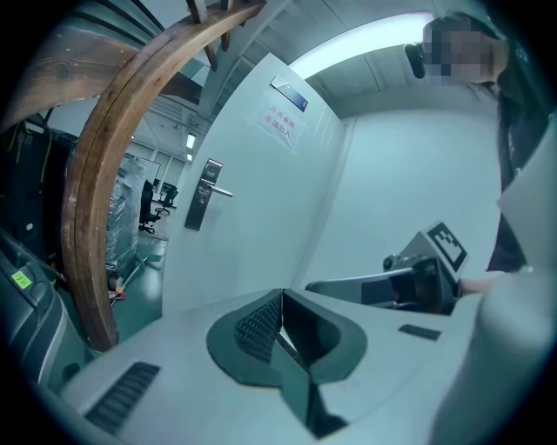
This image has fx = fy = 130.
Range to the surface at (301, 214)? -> Roughly 90.3 cm.
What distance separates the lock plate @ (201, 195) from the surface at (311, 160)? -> Close to 71.9 cm.
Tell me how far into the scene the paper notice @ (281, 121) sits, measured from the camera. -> It's about 66.6 cm away.
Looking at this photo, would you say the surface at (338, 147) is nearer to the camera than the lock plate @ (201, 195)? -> no
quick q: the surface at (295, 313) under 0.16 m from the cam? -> yes
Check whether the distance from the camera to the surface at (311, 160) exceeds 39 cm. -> yes
